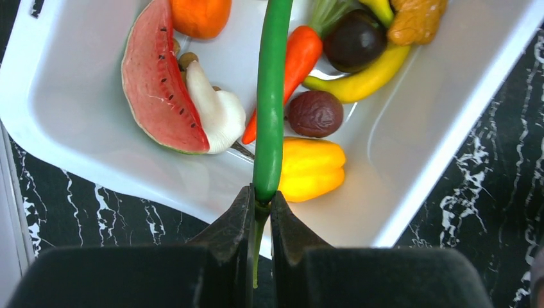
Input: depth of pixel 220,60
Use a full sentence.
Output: Relative to the camera, pixel 220,60 sits at a depth of 32.5 cm.
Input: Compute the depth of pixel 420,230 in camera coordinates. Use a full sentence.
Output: Looking through the camera, pixel 420,230 is about 39.8 cm away.
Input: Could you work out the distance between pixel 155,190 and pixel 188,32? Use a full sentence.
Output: The actual distance between pixel 155,190 and pixel 188,32 is close to 16.7 cm.
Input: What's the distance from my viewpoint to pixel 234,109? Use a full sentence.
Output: Pixel 234,109 sits 31.1 cm from the camera.
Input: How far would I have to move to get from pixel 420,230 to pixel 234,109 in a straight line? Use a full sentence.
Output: Pixel 234,109 lies at a distance from pixel 420,230 of about 31.6 cm.
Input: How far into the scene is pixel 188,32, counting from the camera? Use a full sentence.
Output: Relative to the camera, pixel 188,32 sits at a depth of 28.0 cm.
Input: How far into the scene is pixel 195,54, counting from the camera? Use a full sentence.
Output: Along the camera's viewing axis, pixel 195,54 is 32.1 cm out.
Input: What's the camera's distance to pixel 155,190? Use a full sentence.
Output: Pixel 155,190 appears at a camera distance of 21.1 cm.
